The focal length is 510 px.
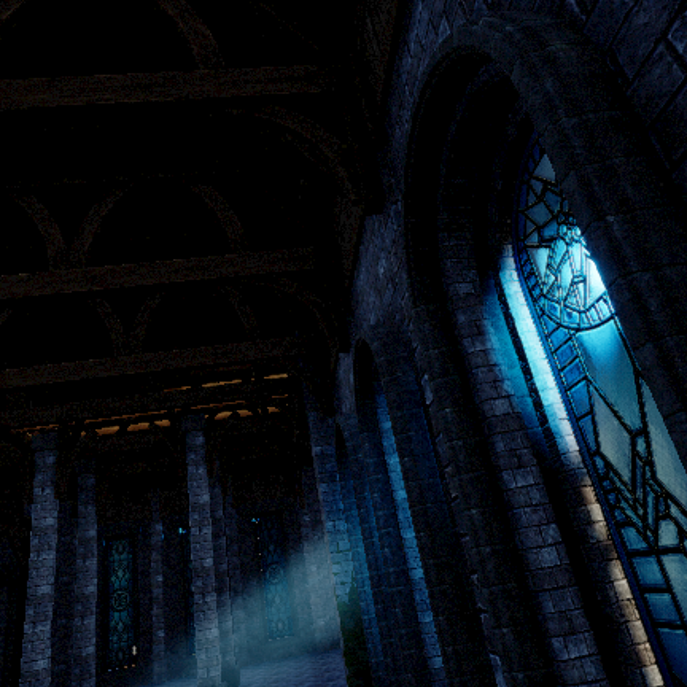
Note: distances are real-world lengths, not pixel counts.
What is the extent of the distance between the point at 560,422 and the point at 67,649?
21867 millimetres

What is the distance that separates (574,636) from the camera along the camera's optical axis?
2.47 metres

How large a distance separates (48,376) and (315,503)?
13862mm

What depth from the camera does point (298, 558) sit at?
66.9 ft

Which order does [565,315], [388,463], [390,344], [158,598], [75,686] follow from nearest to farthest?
[565,315] < [390,344] < [388,463] < [75,686] < [158,598]

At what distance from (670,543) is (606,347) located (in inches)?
36.5

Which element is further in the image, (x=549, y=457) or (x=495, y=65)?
(x=549, y=457)

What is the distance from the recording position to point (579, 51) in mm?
1842

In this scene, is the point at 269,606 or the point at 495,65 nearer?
the point at 495,65

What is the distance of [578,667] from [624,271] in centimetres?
203

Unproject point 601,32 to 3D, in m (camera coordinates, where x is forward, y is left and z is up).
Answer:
(1.83, -0.89, 1.07)

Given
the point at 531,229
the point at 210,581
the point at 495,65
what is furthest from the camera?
the point at 210,581

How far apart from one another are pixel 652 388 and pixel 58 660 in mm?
23095

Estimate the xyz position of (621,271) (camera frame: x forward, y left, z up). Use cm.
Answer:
(147, -78, 20)

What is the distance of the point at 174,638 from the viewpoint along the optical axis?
738 inches

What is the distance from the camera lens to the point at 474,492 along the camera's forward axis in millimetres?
2871

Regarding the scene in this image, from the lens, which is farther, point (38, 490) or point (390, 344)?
point (38, 490)

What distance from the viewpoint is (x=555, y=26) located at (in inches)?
77.1

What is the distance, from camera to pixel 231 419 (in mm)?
14703

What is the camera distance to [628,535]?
253 centimetres

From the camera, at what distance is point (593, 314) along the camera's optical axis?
2.63 metres

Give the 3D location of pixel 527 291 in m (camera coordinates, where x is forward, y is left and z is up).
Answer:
(3.25, -1.16, 0.32)

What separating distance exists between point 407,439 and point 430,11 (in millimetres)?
3056
